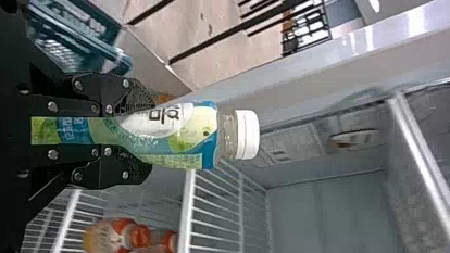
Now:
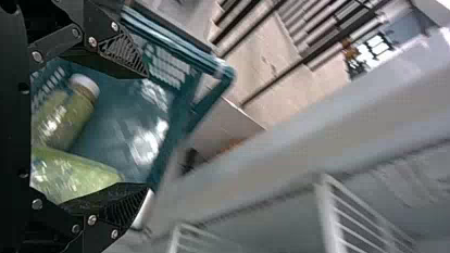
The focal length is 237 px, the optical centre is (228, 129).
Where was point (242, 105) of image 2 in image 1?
[171, 63]
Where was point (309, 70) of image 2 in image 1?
[246, 35]
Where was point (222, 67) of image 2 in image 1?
[121, 57]
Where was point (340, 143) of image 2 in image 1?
hidden
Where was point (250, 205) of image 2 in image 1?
hidden
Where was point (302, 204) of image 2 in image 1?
hidden
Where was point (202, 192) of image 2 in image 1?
hidden
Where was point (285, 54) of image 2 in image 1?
[226, 14]
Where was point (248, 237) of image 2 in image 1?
[150, 183]
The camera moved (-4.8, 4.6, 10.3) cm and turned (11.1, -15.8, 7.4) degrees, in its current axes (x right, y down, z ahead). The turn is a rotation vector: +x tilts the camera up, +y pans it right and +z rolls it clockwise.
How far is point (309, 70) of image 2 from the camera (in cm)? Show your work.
In image 1: (246, 35)
Lens distortion: small
Without the rotation = (246, 35) rotated by (-11.1, 15.8, -7.4) degrees = (302, 76)
Parallax in x = 302 - 309 = -7 px, too small to triangulate
Depth ≈ 269.3 cm
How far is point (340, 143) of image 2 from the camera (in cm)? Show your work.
In image 1: hidden, so can't triangulate
Depth ≈ 24.9 cm
